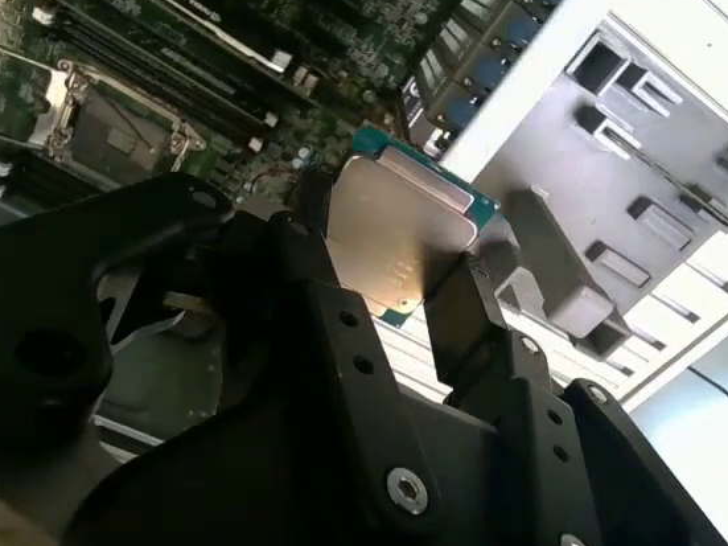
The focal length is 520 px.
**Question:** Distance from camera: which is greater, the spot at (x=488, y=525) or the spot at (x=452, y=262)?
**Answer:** spot at (x=452, y=262)

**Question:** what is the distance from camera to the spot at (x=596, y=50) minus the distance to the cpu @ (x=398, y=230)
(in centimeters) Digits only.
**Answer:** 17.8

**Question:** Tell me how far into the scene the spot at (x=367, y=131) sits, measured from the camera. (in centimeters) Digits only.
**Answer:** 13.2

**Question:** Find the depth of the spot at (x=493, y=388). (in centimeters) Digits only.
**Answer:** 10.9

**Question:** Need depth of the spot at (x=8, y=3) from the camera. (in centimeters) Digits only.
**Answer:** 31.8

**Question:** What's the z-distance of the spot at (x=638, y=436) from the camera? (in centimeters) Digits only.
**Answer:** 10.4

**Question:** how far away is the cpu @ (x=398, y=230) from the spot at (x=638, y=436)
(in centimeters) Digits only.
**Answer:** 7.4

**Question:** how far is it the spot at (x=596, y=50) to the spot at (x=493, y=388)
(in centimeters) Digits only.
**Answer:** 29.2

